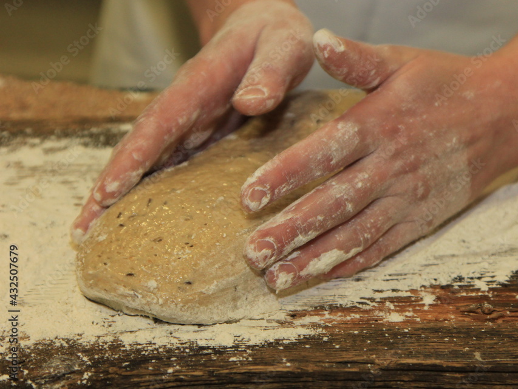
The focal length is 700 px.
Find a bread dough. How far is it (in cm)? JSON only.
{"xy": [198, 225], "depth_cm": 36.3}
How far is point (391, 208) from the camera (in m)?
0.379
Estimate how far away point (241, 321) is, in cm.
36.2
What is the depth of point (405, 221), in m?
0.393
